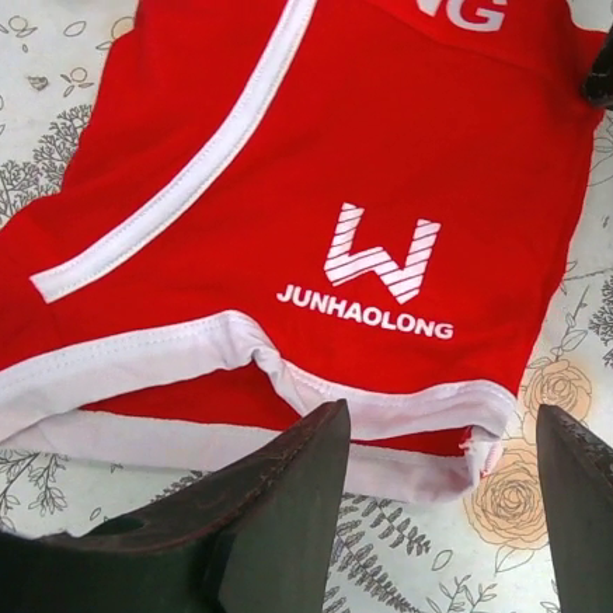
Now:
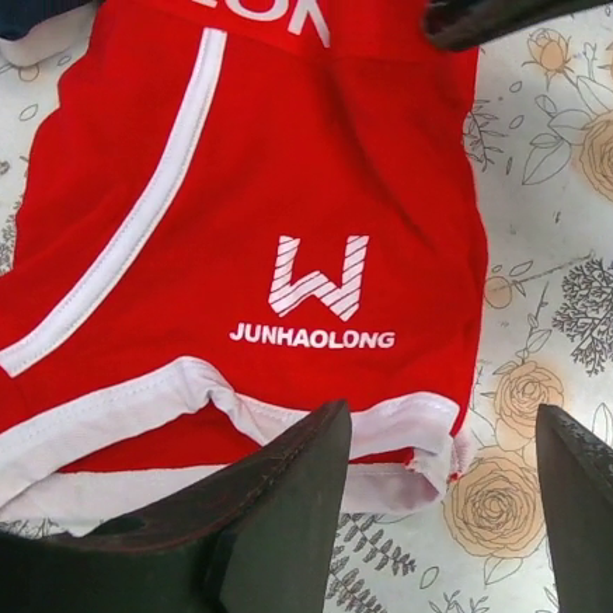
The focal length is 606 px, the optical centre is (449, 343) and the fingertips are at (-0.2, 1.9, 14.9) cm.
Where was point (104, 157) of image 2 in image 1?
[177, 92]
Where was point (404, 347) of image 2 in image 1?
[462, 340]
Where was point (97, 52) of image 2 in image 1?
out of view
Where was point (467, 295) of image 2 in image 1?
[533, 298]
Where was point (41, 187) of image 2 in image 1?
[102, 112]
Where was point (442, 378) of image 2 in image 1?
[498, 372]
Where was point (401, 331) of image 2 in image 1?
[461, 325]
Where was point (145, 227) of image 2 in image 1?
[209, 172]
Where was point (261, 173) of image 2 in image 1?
[336, 136]
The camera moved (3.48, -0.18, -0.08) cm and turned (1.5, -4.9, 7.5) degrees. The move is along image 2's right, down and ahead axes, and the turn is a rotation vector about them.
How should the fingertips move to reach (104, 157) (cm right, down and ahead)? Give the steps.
Same point in image 1: (177, 92)
Lens distortion: small
Without the rotation = (177, 92) rotated by (-1.5, 4.9, -7.5) degrees = (212, 151)
Parallax in x = 212 − 104 = 108 px
Pixels from centre = 212 − 449 = -237 px
Depth = (focal length × move right − pixels from centre × move ahead) ÷ parallax = (606 × 3.48 − (-237) × (-0.08)) ÷ 108 = (2108.88 − 18.96) ÷ 108 = 2089.92 ÷ 108 = 19.4 cm
Right of the camera ≈ -11.2 cm
Down from the camera ≈ -6.0 cm
From the fingertips = (right, down, depth) − fingertips = (-11.2, -6.0, 19.4) − (-0.2, 1.9, 14.9) = (-11.0, -7.9, 4.5) cm
Between the fingers? no
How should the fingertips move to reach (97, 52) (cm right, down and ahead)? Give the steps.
Same point in image 1: out of view, so can't triangulate
Depth by eye ≈ 21.6 cm
Right of the camera ≈ -12.7 cm
Down from the camera ≈ -10.5 cm
From the fingertips = (right, down, depth) − fingertips = (-12.7, -10.5, 21.6) − (-0.2, 1.9, 14.9) = (-12.5, -12.4, 6.7) cm
Between the fingers? no
